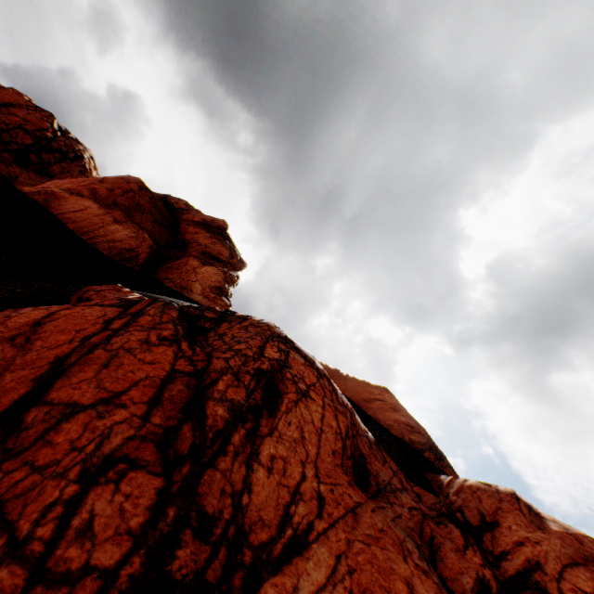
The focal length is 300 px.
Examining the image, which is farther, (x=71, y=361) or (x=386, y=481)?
(x=386, y=481)

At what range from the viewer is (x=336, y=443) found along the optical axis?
4320 mm

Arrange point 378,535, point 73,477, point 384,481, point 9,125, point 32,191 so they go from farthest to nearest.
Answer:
point 9,125 → point 32,191 → point 384,481 → point 378,535 → point 73,477

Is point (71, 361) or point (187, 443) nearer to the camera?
point (187, 443)

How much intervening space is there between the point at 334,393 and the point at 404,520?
1.90m

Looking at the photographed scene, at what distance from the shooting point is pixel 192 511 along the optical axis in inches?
113

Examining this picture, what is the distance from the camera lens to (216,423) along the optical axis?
11.2ft

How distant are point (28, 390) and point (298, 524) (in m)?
3.46

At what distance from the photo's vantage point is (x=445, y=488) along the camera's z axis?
215 inches

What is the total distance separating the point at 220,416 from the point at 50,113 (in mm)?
42128

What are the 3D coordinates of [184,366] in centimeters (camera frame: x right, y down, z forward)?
(-147, 90, 388)

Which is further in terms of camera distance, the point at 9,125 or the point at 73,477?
the point at 9,125

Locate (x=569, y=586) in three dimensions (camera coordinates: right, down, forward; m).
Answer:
(3.64, 3.87, 3.97)

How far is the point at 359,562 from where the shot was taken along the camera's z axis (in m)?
3.22

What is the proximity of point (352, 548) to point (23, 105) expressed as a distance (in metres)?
43.5

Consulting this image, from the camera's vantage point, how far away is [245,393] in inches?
153

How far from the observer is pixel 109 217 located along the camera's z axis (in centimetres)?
1580

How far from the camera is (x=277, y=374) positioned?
446 cm

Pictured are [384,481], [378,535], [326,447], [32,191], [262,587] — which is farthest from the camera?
[32,191]

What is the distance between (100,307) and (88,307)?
0.19 meters

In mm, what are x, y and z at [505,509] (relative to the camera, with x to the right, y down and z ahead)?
(3302, 3361, 4707)

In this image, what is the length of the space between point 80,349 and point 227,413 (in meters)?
2.21

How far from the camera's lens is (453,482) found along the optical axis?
5.46 metres
